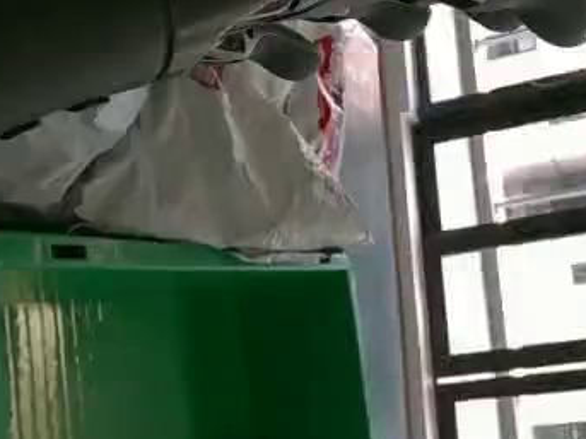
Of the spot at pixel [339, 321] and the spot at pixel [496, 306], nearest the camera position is the spot at pixel [339, 321].
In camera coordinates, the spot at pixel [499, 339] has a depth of 341.1 centimetres.
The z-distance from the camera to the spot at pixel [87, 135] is 42.3 centimetres.
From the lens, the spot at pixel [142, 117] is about 47.2 centimetres away.
